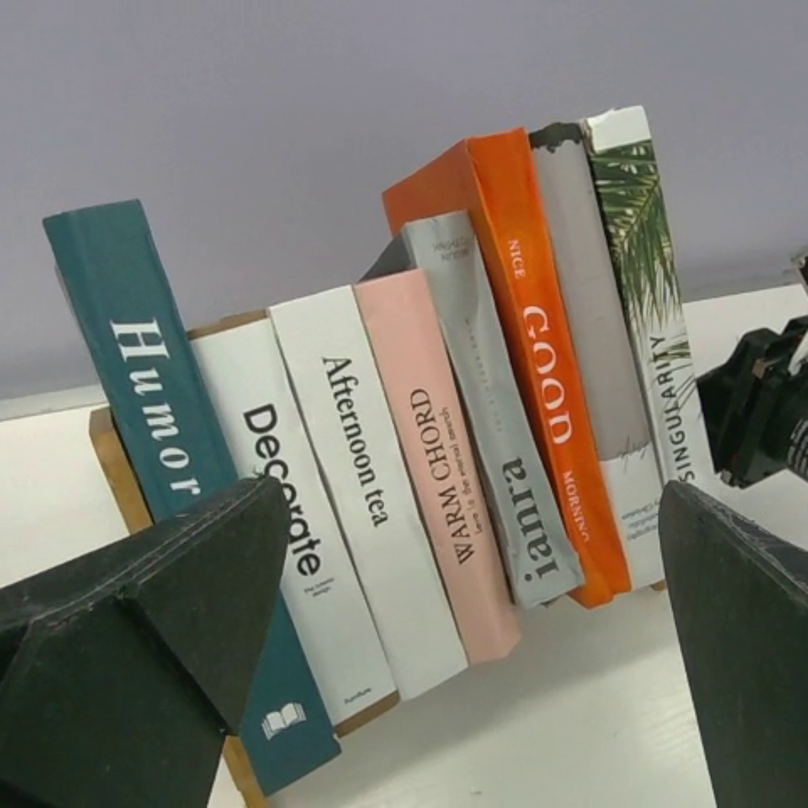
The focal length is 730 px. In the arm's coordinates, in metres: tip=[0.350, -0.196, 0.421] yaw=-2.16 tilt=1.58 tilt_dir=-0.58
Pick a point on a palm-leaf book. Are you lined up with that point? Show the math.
Palm-leaf book: at (645, 253)
Spot straight below the gripper: below the image
Error right in the image: about 0.108 m
Error up in the image: about 0.252 m
Image right, in the arm's axes = (cos(yaw), sin(yaw)) = (cos(-2.16), sin(-2.16)) = (-0.556, -0.831)
Image up, in the arm's axes = (-sin(yaw), cos(yaw)) = (0.831, -0.556)
Move = error right * image right + error up * image up = 0.108 * (-0.556, -0.831) + 0.252 * (0.831, -0.556) = (0.149, -0.230) m
Goal = tip + move = (0.350, -0.196) + (0.149, -0.230) = (0.499, -0.426) m
Distance to move = sqrt(0.149^2 + (-0.230)^2) = 0.274 m
Lined up (within 0.02 m)? 0.274 >= 0.02, so no
